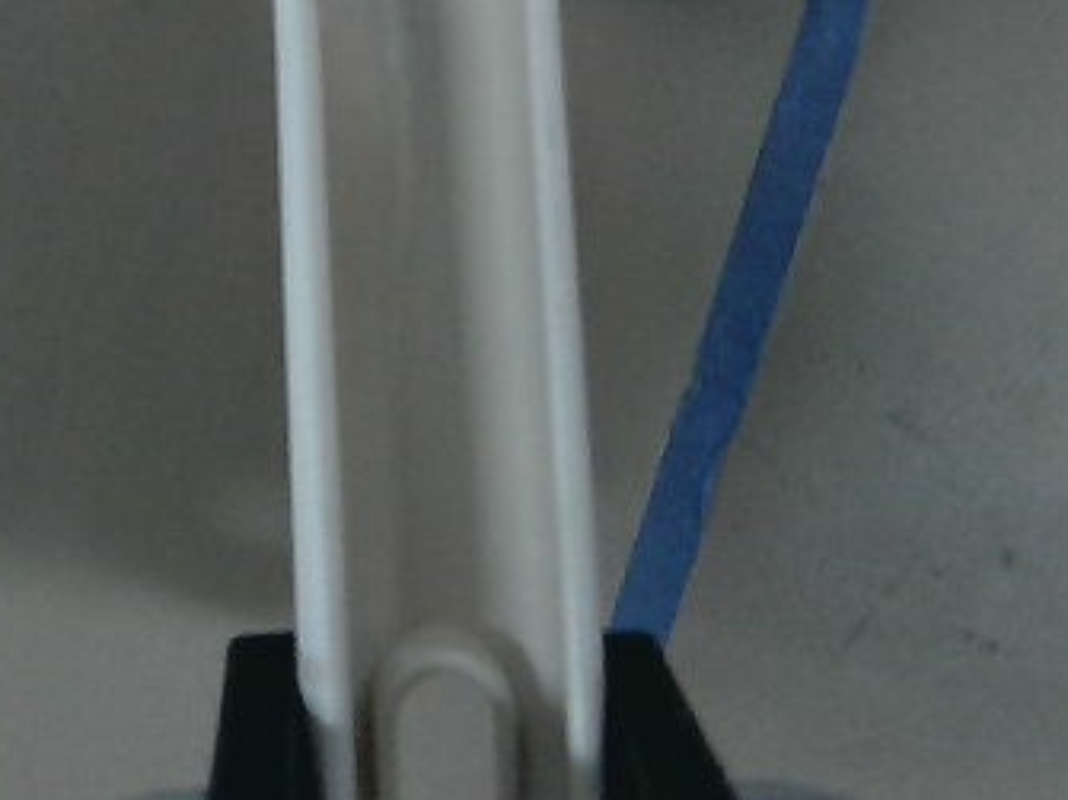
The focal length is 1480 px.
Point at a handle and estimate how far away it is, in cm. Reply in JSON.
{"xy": [451, 632], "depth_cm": 14.8}
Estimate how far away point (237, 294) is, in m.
0.23
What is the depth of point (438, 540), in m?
0.15
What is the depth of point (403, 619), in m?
0.15
